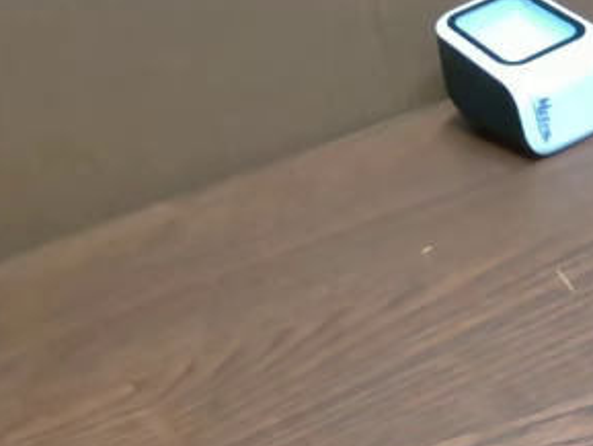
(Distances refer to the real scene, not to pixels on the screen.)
**Question:** Kindly provide the distance between the spot at pixel (356, 112) and the spot at pixel (563, 282). Tell me briefly.
**Answer:** Around 312 mm.

**Question:** Distance of the spot at pixel (571, 157) from the lens? Tell me briefly.
**Answer:** Depth: 474 mm.

**Question:** Quick one: depth of the spot at pixel (200, 251)? Tell me briefly.
**Answer:** Somewhere near 516 mm.

**Question:** Report the point-to-point distance between the spot at pixel (81, 204) and the spot at pixel (571, 157). Tell me briefly.
**Answer:** Around 431 mm.

